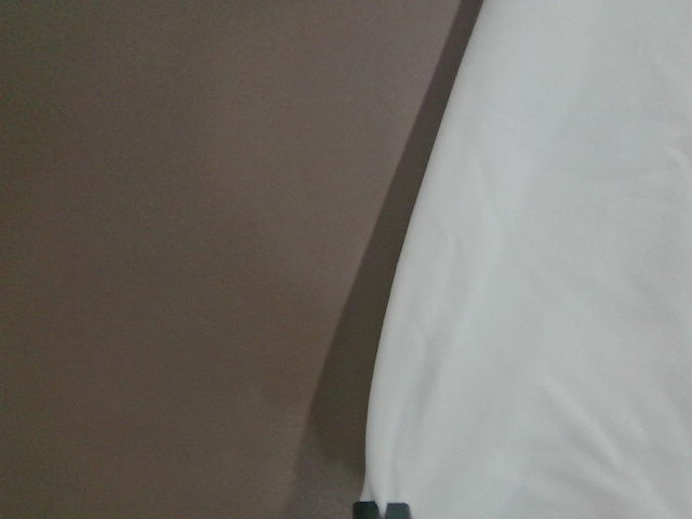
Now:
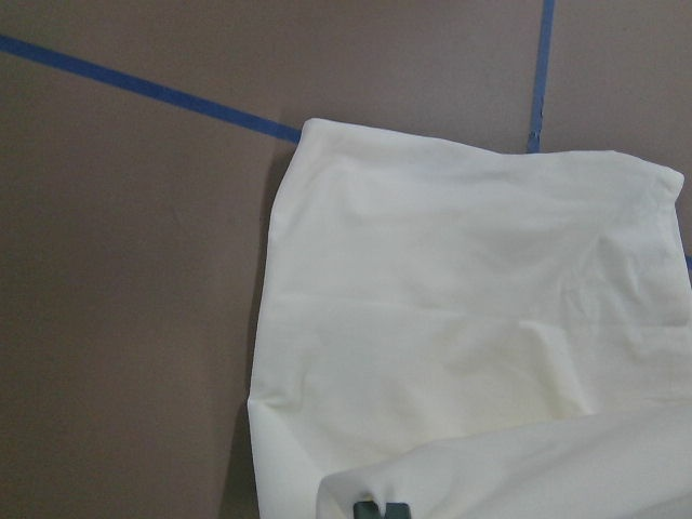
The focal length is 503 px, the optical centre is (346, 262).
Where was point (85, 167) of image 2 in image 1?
out of view
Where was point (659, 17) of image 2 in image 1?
out of view
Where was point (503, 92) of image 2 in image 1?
out of view
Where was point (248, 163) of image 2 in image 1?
out of view
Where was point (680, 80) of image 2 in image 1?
out of view
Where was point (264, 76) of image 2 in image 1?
out of view
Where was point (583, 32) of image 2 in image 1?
out of view
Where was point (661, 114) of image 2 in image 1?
out of view
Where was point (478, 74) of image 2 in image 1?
out of view
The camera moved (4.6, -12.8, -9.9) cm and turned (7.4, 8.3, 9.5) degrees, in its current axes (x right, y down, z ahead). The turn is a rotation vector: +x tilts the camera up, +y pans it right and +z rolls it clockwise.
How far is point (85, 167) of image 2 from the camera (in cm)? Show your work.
Same point in image 1: out of view, so can't triangulate
Depth ≈ 29.8 cm
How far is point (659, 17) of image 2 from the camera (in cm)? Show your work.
Same point in image 1: out of view, so can't triangulate
Depth ≈ 43.8 cm
